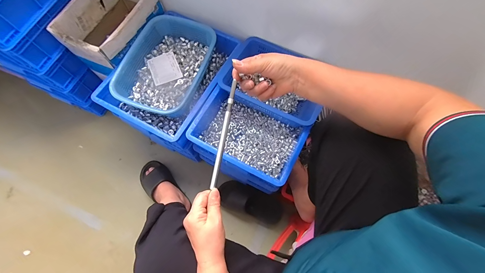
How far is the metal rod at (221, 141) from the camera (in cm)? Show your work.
Opposite edges: (235, 80), (212, 188)
True size ≈ 19.8 cm
Size in pixels = √((235 − 212)² + (188 − 80)²) = 110 px
Focal length ≈ 210 px
Depth = focal length × true size ÷ size in pixels = 210 × 19.8 ÷ 110 = 37.8 cm
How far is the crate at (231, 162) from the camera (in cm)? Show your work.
Opposite edges: (194, 119), (294, 163)
True size ≈ 33.9 cm
Size in pixels = √((294 − 194)² + (163 − 119)²) = 109 px
Depth = focal length × true size ÷ size in pixels = 210 × 33.9 ÷ 109 = 65.3 cm
